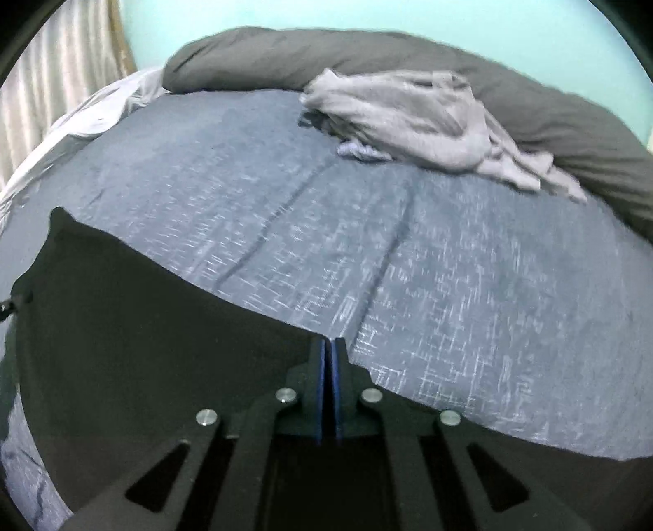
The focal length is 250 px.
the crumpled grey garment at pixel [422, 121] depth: 303mm
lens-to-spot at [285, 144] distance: 338mm
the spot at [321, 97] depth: 313mm
